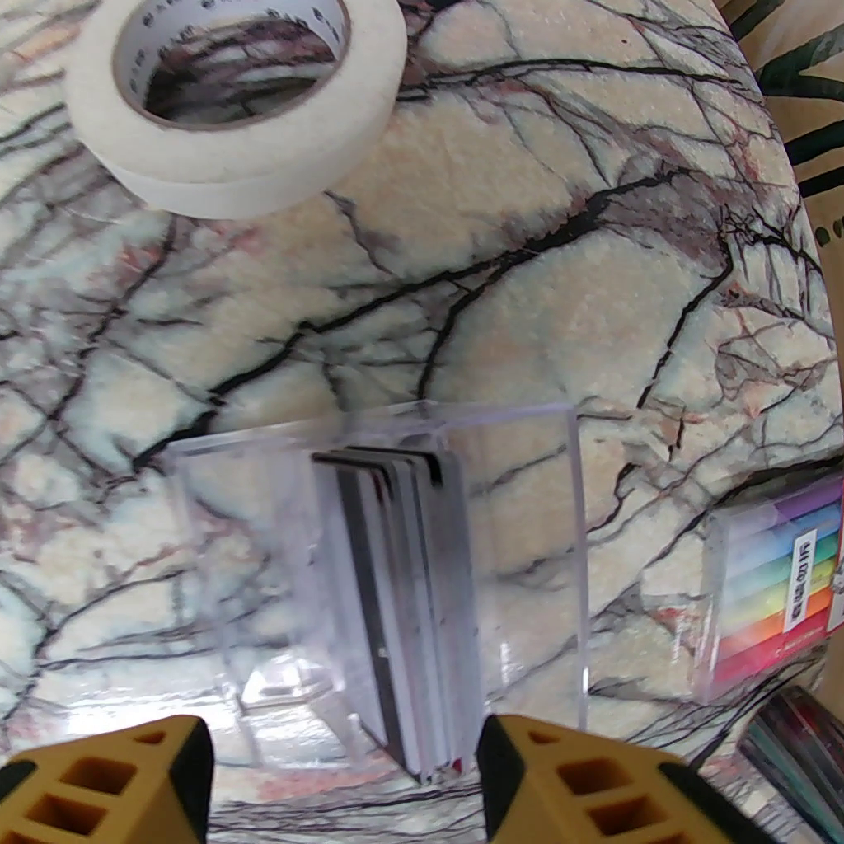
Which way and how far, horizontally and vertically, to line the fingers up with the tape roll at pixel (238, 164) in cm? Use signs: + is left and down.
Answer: (3.5, -8.6)
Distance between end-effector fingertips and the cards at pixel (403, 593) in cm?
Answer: 3.5
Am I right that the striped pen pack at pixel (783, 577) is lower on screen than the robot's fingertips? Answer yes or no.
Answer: no
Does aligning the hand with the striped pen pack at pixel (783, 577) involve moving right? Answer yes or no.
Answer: yes
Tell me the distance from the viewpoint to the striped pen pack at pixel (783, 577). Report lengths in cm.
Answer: 18.8
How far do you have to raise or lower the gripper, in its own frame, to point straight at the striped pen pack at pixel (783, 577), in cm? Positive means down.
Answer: 6.4
